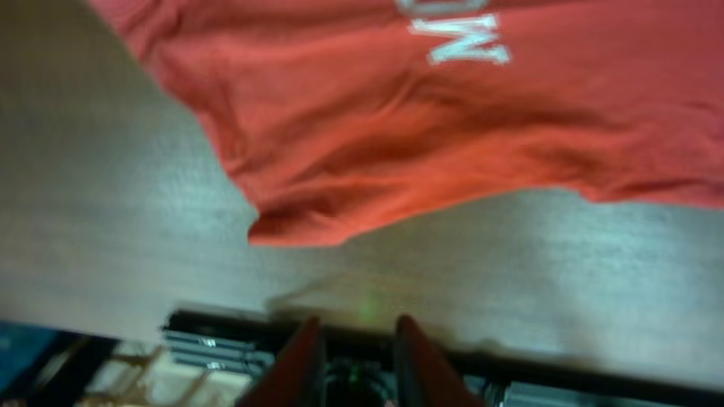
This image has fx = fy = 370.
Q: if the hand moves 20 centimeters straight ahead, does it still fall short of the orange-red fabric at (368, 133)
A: No.
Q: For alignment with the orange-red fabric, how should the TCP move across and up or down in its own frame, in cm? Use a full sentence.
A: Move the gripper 0.4 centimeters to the right and 1.0 centimeters up.
